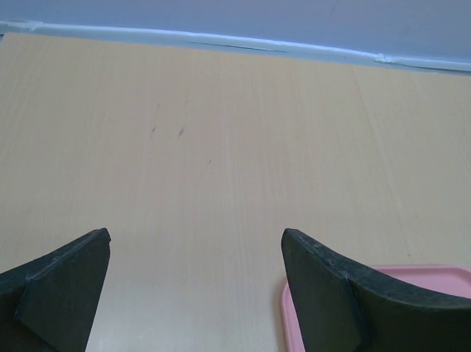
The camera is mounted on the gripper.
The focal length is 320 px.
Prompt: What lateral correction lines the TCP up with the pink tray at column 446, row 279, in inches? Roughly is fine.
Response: Right: 10 in.

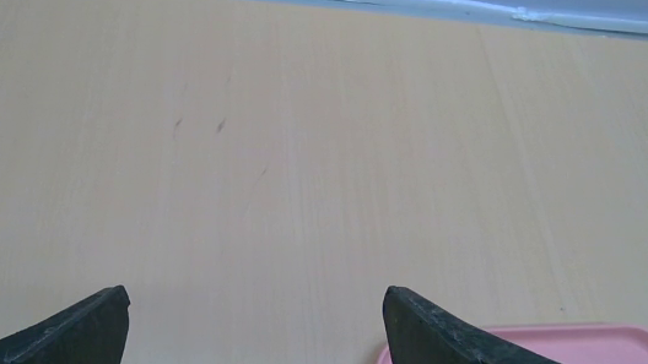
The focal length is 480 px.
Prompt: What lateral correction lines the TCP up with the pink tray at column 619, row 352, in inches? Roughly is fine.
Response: Right: 10 in.

